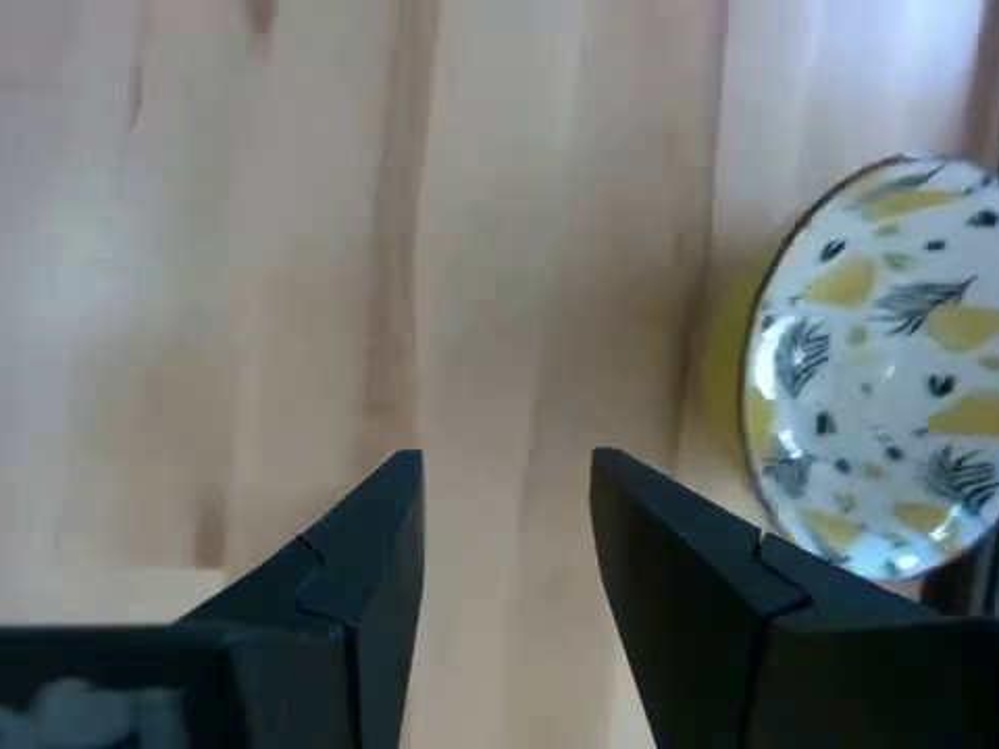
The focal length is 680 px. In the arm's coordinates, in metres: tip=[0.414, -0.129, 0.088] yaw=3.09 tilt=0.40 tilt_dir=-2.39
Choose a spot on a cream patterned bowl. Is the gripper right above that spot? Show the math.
Cream patterned bowl: at (908, 350)
Spot straight below the gripper: (404, 412)
Gap right in the image ≈ 0.172 m
Gap up in the image ≈ 0.018 m
Image right, in the arm's axes = (cos(yaw), sin(yaw)) = (cos(3.09), sin(3.09)) = (-0.999, 0.052)
Image up, in the arm's axes = (-sin(yaw), cos(yaw)) = (-0.052, -0.999)
Move = gap right × image right + gap up × image up = 0.172 × (-0.999, 0.052) + 0.018 × (-0.052, -0.999) = (-0.173, -0.009) m
Goal = tip + move = (0.414, -0.129) + (-0.173, -0.009) = (0.241, -0.138) m
Length of the move = √((-0.173)² + (-0.009)²) = 0.173 m
Lined up (within 0.02 m)? 0.173 ≥ 0.02, so no
